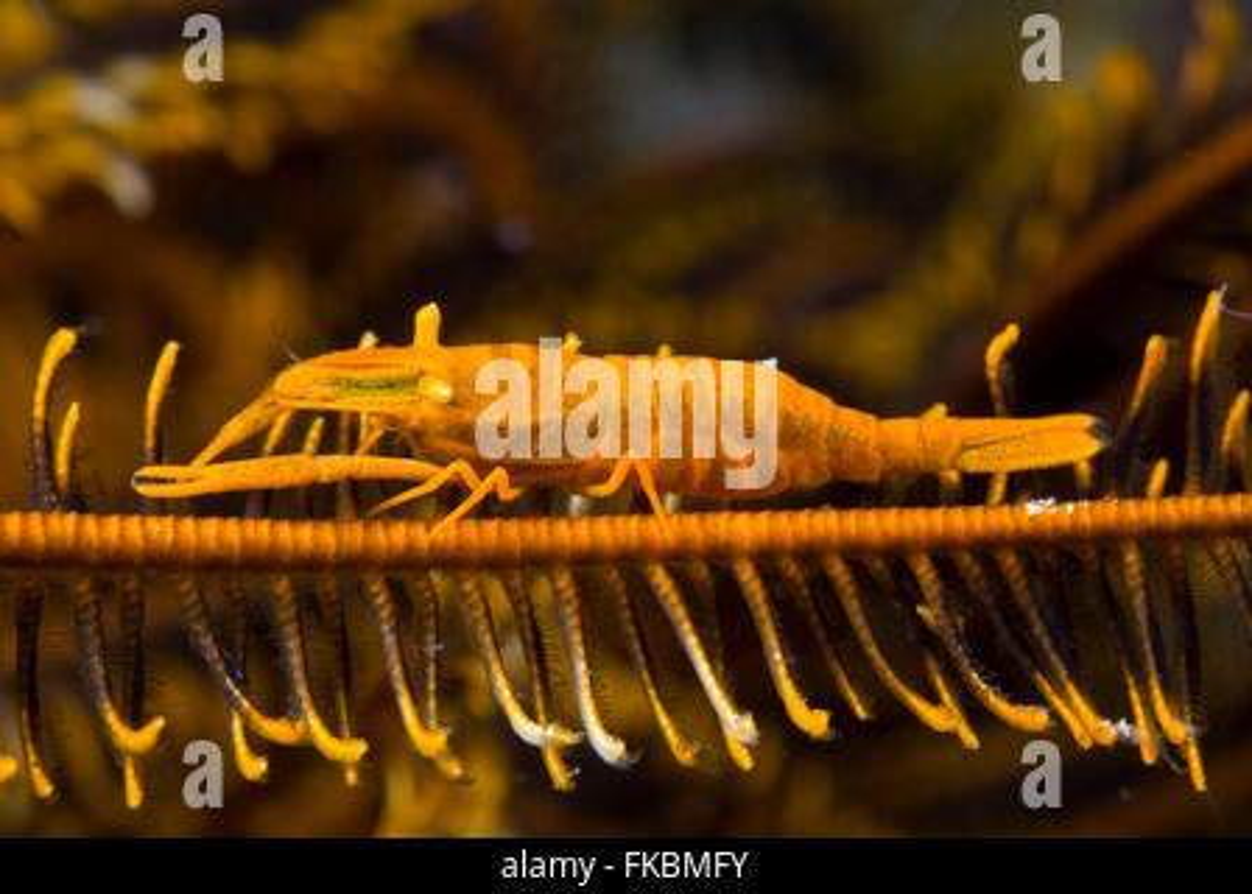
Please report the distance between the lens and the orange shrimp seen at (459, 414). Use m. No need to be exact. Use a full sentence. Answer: The orange shrimp seen at (459, 414) appears at a camera distance of 0.04 metres.
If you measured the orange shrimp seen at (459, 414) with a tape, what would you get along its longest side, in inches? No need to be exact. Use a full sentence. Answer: Measured end to end, the orange shrimp seen at (459, 414) is approximately 1 inch.
